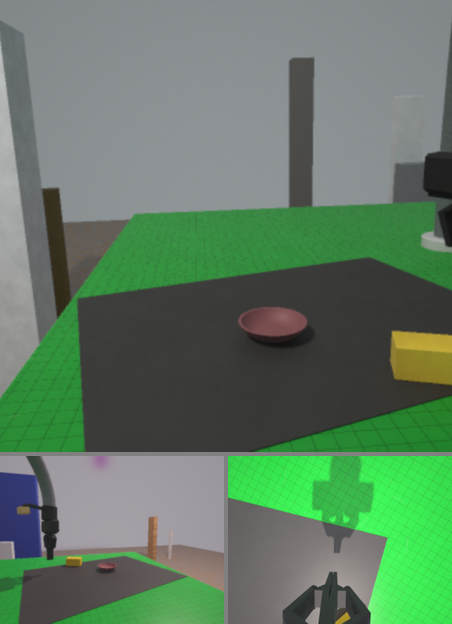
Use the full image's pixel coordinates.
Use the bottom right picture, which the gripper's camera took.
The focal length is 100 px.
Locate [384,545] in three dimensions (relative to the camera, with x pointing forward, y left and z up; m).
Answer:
(0.222, -0.097, -0.013)

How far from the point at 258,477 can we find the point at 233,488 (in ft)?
0.20

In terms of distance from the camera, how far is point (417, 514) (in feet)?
0.71

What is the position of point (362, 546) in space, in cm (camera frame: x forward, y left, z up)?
(22.4, -4.8, -1.5)

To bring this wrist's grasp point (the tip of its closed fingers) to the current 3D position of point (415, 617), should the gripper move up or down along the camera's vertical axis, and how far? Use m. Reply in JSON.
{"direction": "down", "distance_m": 0.108}

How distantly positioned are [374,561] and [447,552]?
0.510 ft

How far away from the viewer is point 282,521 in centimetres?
22.7

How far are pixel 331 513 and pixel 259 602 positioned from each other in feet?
0.86

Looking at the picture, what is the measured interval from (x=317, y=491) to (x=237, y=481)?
0.591 ft

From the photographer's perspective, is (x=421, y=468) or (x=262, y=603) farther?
(x=262, y=603)

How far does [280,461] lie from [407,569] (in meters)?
0.36

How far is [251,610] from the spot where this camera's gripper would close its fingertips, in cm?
23.0

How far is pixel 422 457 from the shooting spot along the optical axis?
212 millimetres

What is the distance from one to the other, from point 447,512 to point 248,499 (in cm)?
43.0

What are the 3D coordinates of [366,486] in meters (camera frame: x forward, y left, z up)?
(0.219, -0.056, 0.114)

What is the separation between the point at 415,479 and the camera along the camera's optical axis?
0.21 m

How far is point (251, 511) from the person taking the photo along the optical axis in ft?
0.75

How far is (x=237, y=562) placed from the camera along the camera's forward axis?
236 millimetres

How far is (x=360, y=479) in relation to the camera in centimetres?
21.9

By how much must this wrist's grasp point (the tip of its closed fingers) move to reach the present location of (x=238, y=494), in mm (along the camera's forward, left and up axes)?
(55, 216, 166)

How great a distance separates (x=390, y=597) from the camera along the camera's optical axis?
229 millimetres

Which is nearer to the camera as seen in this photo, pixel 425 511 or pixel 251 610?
pixel 425 511

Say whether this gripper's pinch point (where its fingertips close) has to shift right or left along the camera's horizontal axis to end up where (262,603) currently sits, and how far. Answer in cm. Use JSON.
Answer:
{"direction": "left", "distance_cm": 16.9}

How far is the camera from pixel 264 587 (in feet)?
0.78
